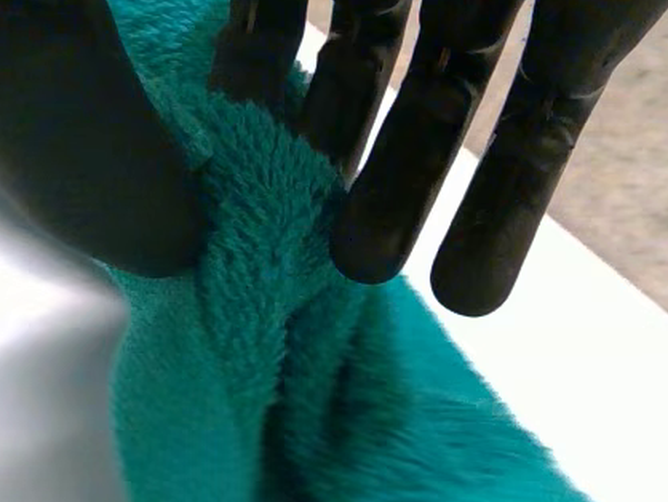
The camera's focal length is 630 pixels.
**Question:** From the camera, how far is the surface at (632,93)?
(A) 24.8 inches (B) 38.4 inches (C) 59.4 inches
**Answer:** (A)

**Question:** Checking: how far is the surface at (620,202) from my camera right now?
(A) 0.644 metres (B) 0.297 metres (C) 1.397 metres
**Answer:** (A)

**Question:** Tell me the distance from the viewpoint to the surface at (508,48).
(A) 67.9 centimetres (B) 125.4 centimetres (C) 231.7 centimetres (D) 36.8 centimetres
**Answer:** (A)

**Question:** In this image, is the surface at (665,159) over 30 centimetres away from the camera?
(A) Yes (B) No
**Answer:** (A)

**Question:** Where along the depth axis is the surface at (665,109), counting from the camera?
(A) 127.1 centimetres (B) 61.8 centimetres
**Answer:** (B)

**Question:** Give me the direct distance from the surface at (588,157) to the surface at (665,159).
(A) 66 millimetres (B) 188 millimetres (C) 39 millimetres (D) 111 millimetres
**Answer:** (A)

